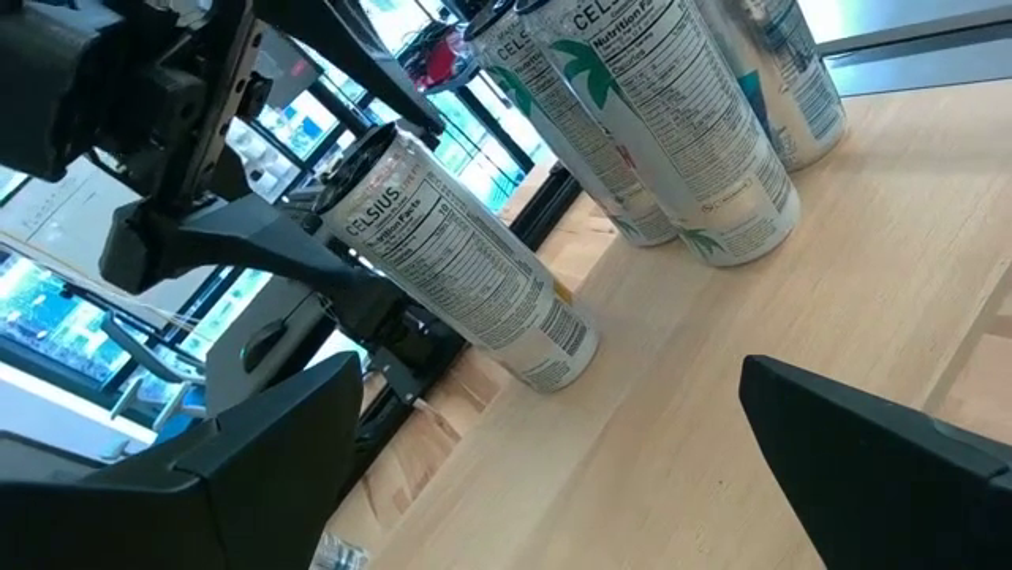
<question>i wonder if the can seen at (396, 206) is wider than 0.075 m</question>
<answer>no</answer>
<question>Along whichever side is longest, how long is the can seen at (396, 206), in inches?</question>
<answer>around 6.4 in</answer>
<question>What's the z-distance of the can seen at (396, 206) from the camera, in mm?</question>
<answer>The can seen at (396, 206) sits about 212 mm away.</answer>
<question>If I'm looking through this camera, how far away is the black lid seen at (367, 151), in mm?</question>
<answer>223 mm, roughly.</answer>
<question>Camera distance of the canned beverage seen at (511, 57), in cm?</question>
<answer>Its depth is about 23.6 cm.</answer>
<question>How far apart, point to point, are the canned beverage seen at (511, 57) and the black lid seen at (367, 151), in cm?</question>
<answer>approx 7.9 cm</answer>
